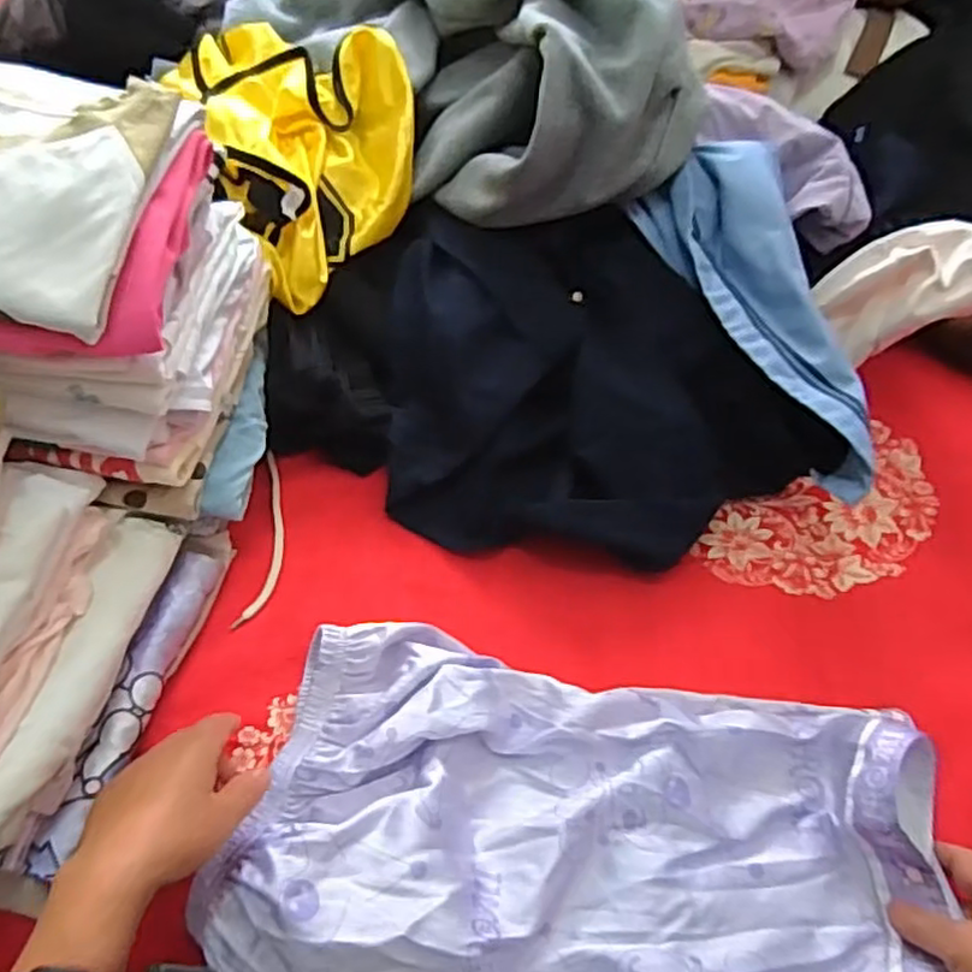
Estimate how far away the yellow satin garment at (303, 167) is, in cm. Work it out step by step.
Edge pixels: (197, 41), (325, 292)
Real span ≈ 24.9 cm
Apparent span = √((325 - 197)² + (292 - 41)²) = 282 px
Focal length ≈ 780 px
Depth = focal length × real span / apparent span = 780 × 24.9 / 282 = 68.9 cm
